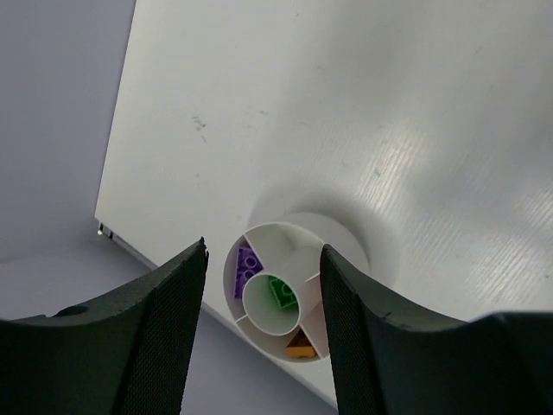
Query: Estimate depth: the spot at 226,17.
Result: Around 422 mm.
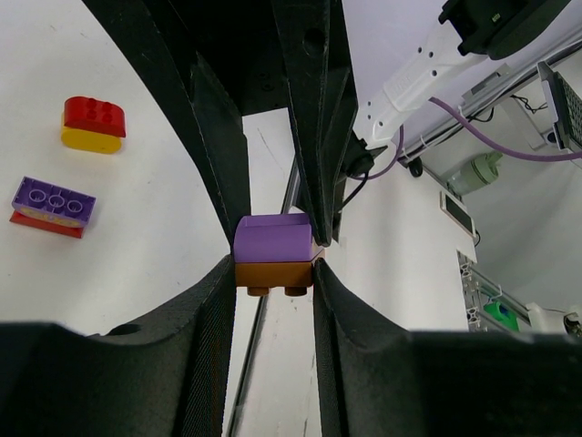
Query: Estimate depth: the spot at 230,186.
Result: Around 153 mm.
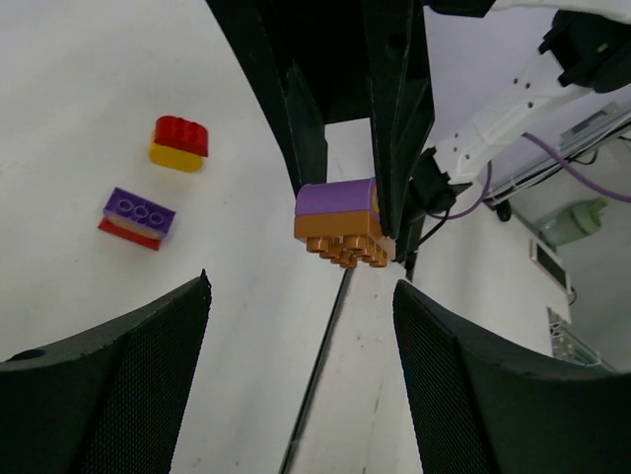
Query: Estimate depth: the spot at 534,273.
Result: Around 907 mm.
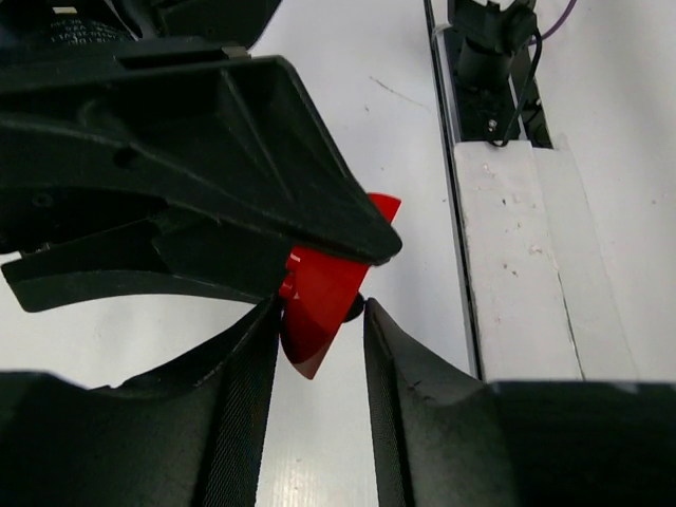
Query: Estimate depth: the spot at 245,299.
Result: Around 150 mm.
